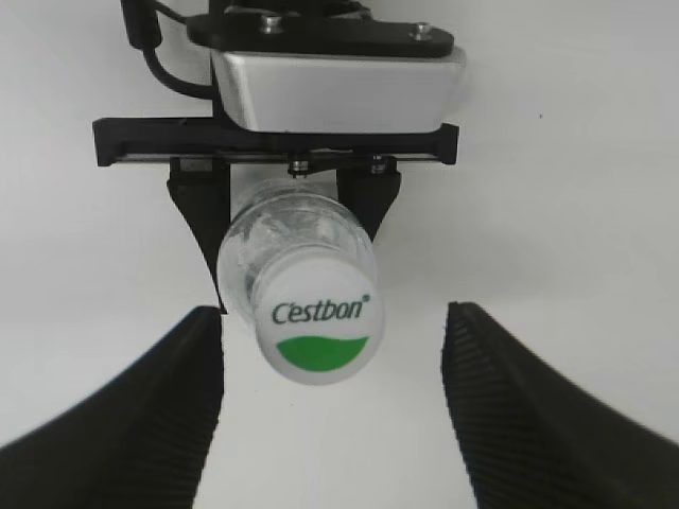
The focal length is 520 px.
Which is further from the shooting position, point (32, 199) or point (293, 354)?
point (32, 199)

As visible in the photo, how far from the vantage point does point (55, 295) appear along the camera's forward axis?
300 mm

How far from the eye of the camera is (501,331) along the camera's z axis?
10.3 cm

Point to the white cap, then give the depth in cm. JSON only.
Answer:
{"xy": [321, 323], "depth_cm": 13.3}

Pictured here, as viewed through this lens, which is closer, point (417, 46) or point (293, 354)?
point (293, 354)

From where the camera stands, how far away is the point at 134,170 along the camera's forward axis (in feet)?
0.98

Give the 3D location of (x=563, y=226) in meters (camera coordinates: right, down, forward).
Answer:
(0.148, -0.006, 0.348)

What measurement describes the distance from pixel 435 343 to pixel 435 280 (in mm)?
42

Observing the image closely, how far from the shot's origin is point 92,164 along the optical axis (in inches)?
11.67

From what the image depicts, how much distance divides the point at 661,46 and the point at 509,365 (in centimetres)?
34.3

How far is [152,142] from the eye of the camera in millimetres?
246

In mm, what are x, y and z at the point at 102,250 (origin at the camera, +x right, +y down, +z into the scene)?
(-138, 9, 301)

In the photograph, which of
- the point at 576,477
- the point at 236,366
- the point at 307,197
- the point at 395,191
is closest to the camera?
the point at 576,477

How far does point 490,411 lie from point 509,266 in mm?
268

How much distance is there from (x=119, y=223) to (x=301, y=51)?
7.47 inches

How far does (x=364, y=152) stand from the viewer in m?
0.26

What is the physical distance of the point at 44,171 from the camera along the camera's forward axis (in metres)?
0.29

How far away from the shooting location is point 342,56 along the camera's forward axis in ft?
0.53
